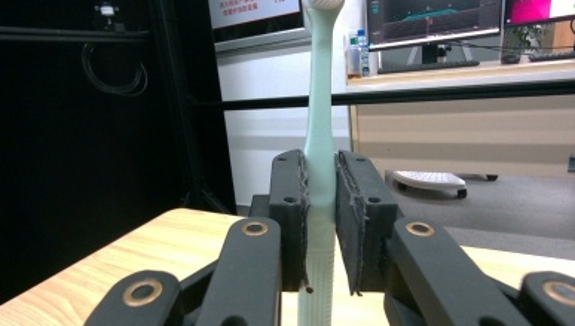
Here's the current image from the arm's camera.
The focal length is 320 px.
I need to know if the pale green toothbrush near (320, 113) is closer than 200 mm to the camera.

yes

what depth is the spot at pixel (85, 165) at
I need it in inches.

49.6 in

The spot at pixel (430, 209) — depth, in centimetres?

176.5 cm

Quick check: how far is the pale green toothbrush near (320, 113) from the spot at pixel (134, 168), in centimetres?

150.7 cm

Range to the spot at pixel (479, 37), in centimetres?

150.9 cm

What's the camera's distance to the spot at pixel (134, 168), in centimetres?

144.4 cm

